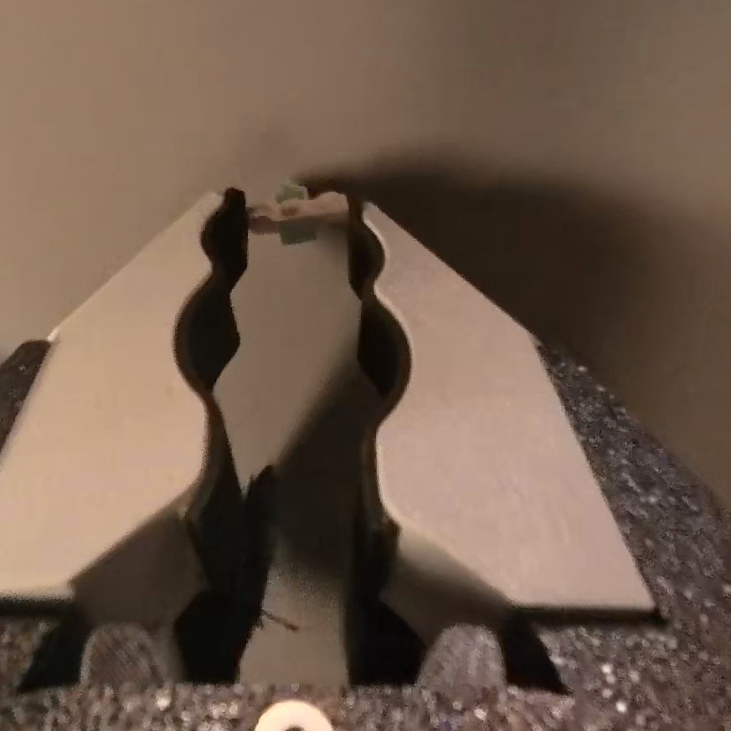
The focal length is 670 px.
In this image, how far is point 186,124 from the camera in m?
0.160

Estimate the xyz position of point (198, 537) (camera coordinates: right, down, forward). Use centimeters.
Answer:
(-1.8, 1.8, 7.2)

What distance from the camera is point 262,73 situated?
0.162m

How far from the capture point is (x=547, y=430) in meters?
0.086

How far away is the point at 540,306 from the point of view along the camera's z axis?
150mm

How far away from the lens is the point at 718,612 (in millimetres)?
71

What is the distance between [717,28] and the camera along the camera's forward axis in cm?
16.0

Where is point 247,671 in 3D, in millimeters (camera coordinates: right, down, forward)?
(-25, 58, 138)

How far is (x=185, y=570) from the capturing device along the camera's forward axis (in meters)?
0.073

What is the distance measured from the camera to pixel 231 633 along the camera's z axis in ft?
0.457

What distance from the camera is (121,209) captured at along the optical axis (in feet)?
0.512
